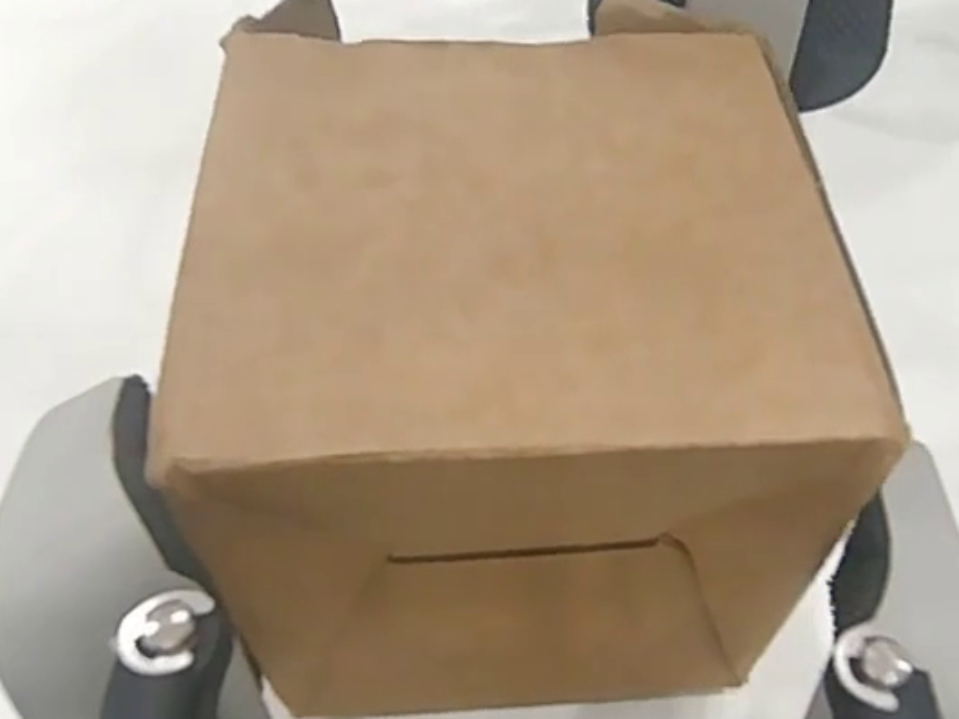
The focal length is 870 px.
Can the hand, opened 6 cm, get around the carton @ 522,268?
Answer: Nope.
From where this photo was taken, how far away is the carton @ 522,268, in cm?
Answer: 10.3 cm.
